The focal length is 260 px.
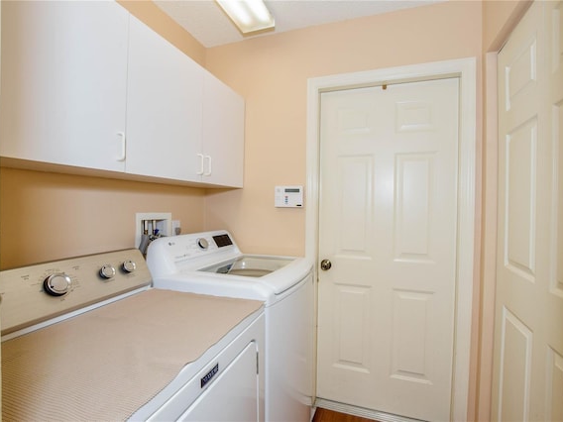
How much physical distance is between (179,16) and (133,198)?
1.24m

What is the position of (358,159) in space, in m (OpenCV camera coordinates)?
(0.53, -0.35, 1.76)

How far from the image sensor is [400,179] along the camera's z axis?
1.67 metres

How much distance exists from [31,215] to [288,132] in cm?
144

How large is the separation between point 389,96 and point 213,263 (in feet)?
5.15

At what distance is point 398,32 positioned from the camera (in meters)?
1.60

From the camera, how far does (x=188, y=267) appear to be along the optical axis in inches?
56.8

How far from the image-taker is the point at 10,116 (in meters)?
0.74

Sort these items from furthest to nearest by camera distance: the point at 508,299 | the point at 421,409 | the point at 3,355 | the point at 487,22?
the point at 421,409, the point at 487,22, the point at 508,299, the point at 3,355

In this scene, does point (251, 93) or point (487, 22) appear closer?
point (487, 22)

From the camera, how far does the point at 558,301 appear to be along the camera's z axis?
0.78 meters

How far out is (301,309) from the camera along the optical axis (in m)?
1.45

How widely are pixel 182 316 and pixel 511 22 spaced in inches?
73.7

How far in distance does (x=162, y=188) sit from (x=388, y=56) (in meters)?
1.69

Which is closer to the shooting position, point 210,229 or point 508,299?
point 508,299

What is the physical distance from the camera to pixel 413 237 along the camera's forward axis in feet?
5.42

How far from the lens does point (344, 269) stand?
5.89 feet

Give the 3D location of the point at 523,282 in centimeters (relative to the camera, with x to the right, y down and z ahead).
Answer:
(98, 29, 101)

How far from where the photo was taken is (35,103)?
0.79m

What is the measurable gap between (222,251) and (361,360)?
122 centimetres

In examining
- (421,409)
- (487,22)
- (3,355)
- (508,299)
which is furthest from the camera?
(421,409)

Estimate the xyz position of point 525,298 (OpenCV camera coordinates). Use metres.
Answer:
(0.97, 0.35, 0.99)

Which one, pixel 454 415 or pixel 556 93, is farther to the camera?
pixel 454 415
